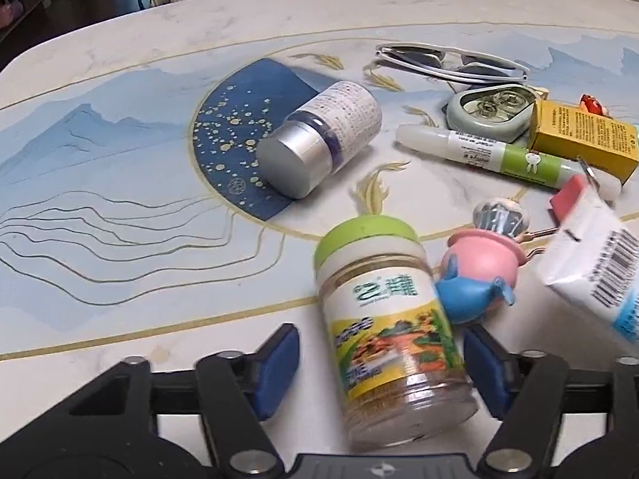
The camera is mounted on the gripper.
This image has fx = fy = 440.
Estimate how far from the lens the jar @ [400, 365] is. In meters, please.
0.128 meters
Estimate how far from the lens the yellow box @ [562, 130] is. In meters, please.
0.251 meters
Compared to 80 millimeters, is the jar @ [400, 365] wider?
no
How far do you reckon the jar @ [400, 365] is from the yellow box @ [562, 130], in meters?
0.192 meters
